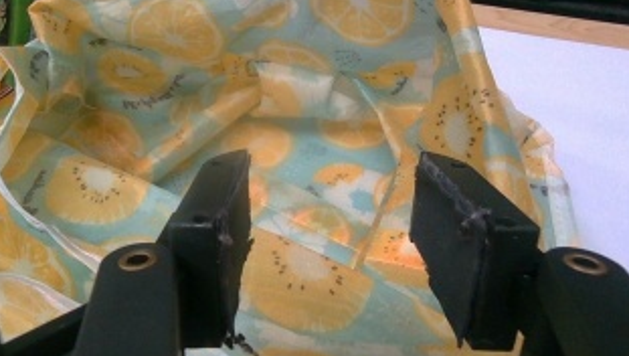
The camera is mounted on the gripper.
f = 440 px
The camera is separated from point (126,166) by 0.26 m.
From the look of it, point (462,152) is 0.18 m from the camera.
As for point (312,47) and point (419,223), the farther away is point (312,47).
The depth of point (581,237) is 0.23 m.
